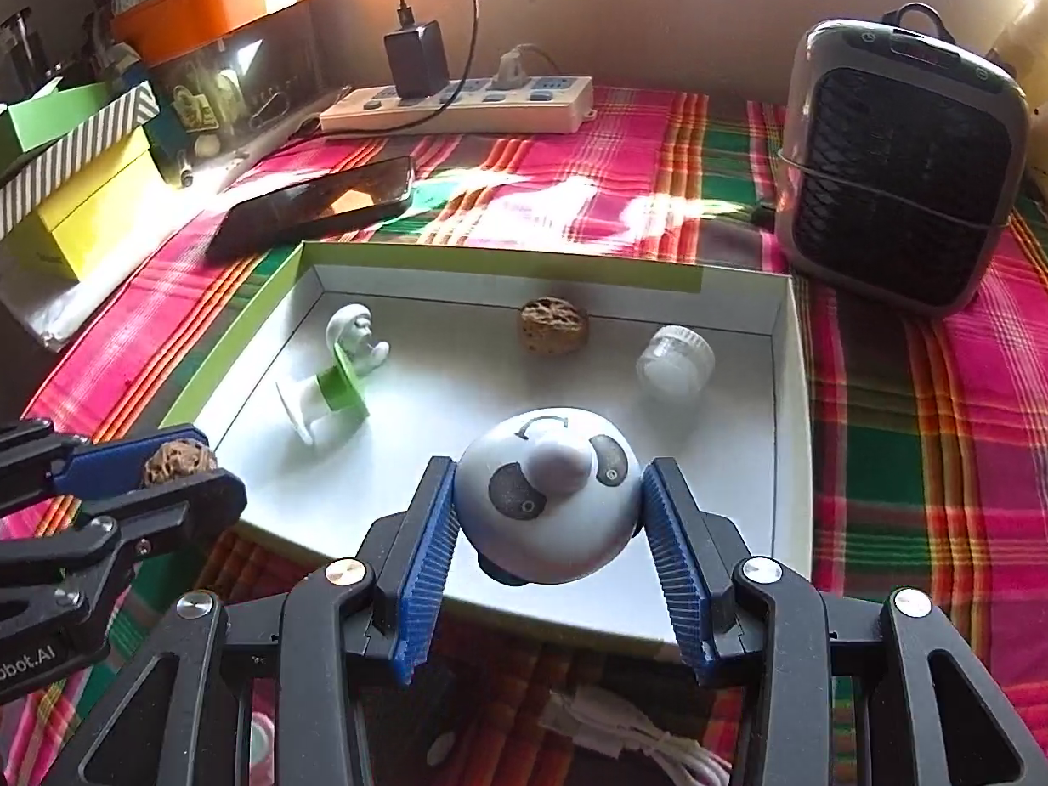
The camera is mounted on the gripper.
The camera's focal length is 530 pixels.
[request] Counting objects from the left edge of the photo, would the black phone be counted before the power strip?
[A] no [B] yes
[reply] B
[request] Suppose the power strip stays put and the black phone is blown away from it. Would the black phone drift to the right in the photo?
[A] yes [B] no
[reply] B
[request] A shout from the camera bounces off each object. Which of the black phone or the walnut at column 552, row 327 sends its echo back quicker?
[A] the walnut [B] the black phone
[reply] A
